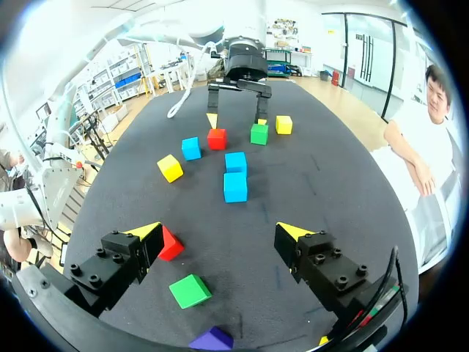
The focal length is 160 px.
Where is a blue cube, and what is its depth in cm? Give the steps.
Location: (191, 149)
Endpoints: (189, 138), (192, 159)
Size in the image = √((192 - 189)² + (159 - 138)²) = 21 px
True size ≈ 3.8 cm
Depth = focal length · true size / size in the image = 160 · 3.8 / 21 = 29.0 cm
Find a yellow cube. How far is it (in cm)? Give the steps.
Location: (170, 166)
Endpoints: (162, 172), (179, 163)
Size in the image = √((179 - 162)² + (172 - 163)²) = 19 px
True size ≈ 3.1 cm
Depth = focal length · true size / size in the image = 160 · 3.1 / 19 = 26.1 cm
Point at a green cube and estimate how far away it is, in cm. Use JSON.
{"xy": [259, 131], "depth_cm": 28.0}
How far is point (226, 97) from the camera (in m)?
0.487
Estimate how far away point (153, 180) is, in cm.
26.4
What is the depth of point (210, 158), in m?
0.284
